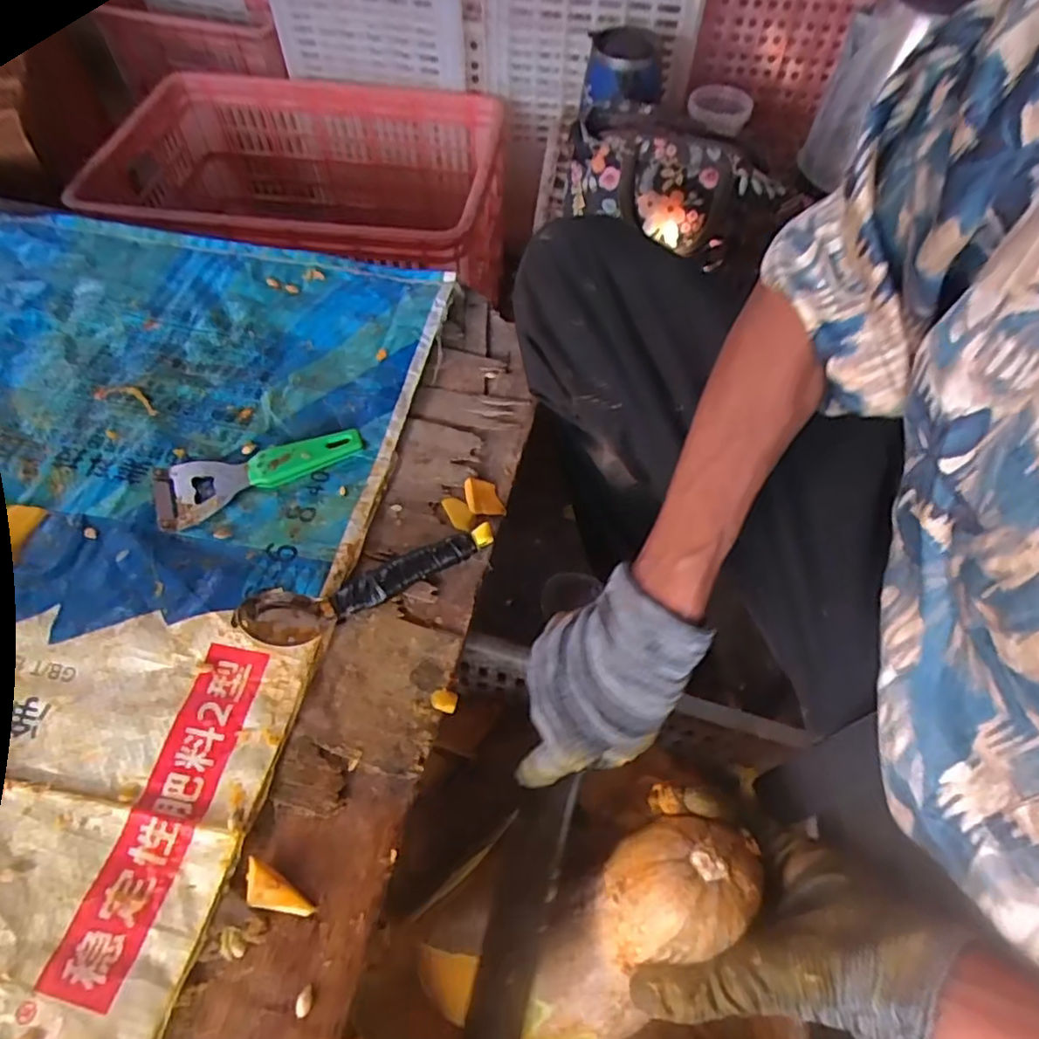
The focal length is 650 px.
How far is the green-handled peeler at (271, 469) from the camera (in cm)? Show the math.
Opposite edges: (155, 507), (359, 432)
Actual size across the line of sight ≈ 16.0 cm
Size in the image = √((359 - 155)² + (507 - 432)²) = 217 px
Distance from the camera = focal length × actual size / size in the image = 650 × 16.0 / 217 = 47.9 cm
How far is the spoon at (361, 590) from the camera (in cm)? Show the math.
Opposite edges: (231, 622), (494, 542)
Actual size across the line of sight ≈ 17.7 cm
Size in the image = √((494 - 231)² + (622 - 542)²) = 275 px
Distance from the camera = focal length × actual size / size in the image = 650 × 17.7 / 275 = 41.8 cm
